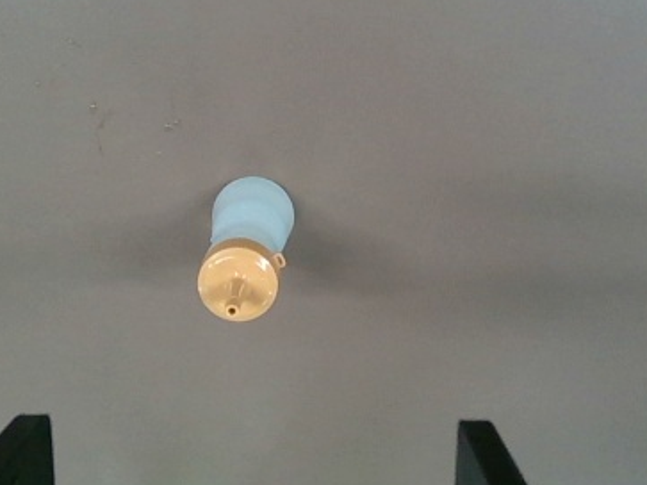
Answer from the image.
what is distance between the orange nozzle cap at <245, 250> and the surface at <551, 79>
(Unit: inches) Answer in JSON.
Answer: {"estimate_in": 12.1}
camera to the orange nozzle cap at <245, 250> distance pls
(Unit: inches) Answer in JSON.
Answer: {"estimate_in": 17.8}
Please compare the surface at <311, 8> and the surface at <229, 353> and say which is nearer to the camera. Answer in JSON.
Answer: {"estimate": "surface at <311, 8>"}
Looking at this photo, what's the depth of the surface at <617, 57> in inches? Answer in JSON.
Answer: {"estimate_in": 22.5}
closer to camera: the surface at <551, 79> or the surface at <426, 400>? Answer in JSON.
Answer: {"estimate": "surface at <551, 79>"}
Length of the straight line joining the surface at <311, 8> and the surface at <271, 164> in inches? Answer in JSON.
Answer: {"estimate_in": 5.3}
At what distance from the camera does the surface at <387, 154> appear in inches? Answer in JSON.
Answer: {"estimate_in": 23.3}
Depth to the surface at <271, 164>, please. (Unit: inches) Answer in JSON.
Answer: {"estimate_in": 23.3}
